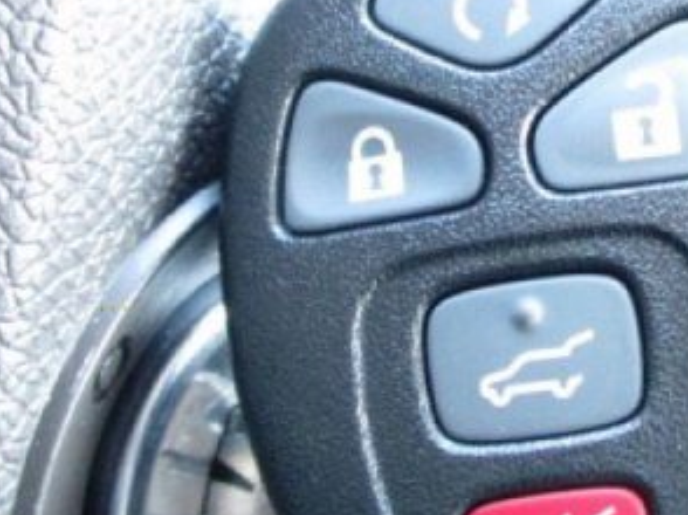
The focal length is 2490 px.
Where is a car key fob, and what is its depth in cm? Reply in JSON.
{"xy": [546, 314], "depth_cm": 18.0}
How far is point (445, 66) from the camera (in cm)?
18.3
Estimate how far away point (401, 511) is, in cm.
17.9
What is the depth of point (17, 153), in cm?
16.9
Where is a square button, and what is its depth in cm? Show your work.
Position in the image: (534, 359)
Edges: (427, 375), (640, 340)
Size in pixels = √((640 − 427)² + (375 − 340)²) = 216 px
Real size ≈ 1.6 cm
Depth = focal length × real size ÷ size in pixels = 2490 × 1.6 ÷ 216 = 18.4 cm
